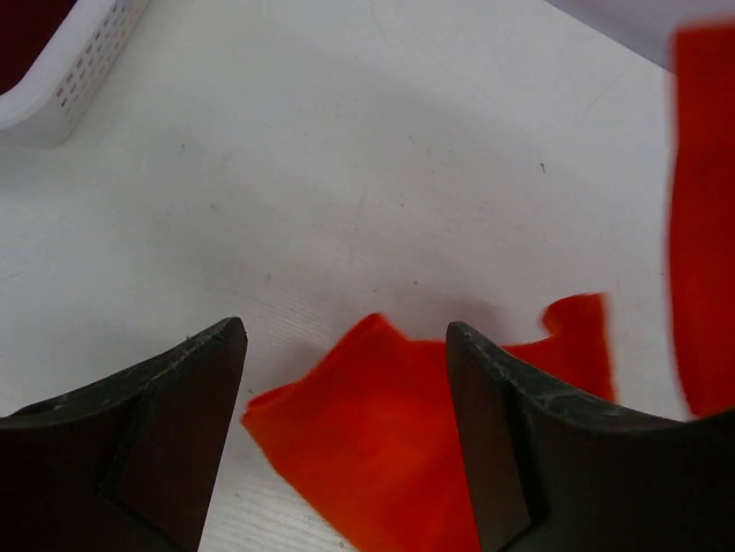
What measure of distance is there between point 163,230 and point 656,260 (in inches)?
16.68

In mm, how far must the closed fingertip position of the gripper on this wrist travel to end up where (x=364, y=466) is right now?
193

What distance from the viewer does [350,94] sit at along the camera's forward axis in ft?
1.199

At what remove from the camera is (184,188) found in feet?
1.055

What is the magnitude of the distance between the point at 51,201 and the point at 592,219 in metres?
0.428

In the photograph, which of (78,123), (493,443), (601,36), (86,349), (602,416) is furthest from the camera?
(601,36)

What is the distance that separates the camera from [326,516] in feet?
0.996

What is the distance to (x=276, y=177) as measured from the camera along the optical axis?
13.35 inches

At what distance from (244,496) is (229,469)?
0.020 m

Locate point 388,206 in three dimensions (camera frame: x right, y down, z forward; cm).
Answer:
(2.4, -5.8, 35.7)

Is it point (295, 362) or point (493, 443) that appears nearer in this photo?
point (493, 443)

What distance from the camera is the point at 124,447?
77 millimetres

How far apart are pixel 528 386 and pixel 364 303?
0.252m

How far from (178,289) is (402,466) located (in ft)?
0.647

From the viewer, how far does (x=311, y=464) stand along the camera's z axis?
0.305 m

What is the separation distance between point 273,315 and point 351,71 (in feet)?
0.686

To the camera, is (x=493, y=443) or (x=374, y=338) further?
(x=374, y=338)

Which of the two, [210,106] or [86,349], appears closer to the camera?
[86,349]

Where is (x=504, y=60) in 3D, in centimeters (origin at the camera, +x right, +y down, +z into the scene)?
(13.3, -20.0, 40.8)

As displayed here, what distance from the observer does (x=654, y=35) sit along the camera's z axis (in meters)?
0.439

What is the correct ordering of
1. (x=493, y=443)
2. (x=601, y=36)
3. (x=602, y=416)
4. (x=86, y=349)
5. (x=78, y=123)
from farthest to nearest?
(x=601, y=36) → (x=78, y=123) → (x=86, y=349) → (x=493, y=443) → (x=602, y=416)

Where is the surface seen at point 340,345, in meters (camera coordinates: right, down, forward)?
(-0.013, 0.047, 0.326)

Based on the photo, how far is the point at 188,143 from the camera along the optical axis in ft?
1.076

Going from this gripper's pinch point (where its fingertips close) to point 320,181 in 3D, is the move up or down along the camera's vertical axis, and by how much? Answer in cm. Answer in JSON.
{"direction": "up", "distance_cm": 9.3}

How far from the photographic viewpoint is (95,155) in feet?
1.020

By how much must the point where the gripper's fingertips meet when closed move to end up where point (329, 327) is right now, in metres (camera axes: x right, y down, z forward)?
(-0.016, 0.017, 0.181)

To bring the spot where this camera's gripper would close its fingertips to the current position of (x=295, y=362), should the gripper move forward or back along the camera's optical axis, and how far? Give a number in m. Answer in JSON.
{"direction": "forward", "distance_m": 0.171}
